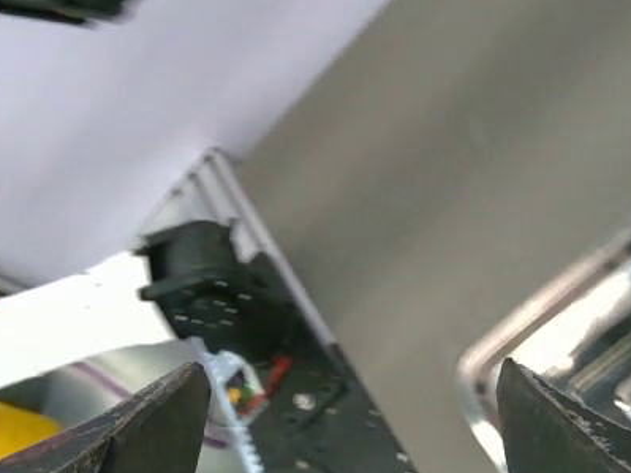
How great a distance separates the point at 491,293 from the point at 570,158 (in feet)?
0.398

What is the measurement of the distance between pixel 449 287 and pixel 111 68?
44.4cm

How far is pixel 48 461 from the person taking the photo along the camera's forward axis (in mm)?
88

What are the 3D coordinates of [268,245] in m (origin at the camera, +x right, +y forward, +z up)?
(-0.048, 0.649, -0.011)

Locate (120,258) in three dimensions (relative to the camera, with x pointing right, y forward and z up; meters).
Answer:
(-0.149, 0.490, -0.018)

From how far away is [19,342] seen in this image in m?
0.462

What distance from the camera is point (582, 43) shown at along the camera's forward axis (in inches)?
20.18

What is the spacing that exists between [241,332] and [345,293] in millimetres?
105

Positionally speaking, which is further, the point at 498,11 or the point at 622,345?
the point at 498,11

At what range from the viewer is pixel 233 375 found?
59.2 cm

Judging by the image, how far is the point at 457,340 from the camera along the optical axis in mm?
460

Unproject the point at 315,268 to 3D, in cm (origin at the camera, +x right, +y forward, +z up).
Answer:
(0.1, 59.4, -3.1)

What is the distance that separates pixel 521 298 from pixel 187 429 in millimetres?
358

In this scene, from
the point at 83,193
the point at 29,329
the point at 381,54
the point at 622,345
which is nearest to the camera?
the point at 622,345

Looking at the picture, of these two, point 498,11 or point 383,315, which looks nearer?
point 383,315

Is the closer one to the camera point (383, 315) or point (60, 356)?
point (60, 356)

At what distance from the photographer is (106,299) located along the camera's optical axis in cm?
46.7

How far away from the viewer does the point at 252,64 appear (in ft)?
2.454

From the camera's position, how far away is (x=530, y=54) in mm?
544

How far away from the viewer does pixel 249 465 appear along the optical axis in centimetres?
52.9

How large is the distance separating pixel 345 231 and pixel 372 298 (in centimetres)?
8.5

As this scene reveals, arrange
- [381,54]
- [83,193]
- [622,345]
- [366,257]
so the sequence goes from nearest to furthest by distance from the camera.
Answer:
[622,345] < [366,257] < [381,54] < [83,193]

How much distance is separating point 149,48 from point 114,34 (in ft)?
0.122
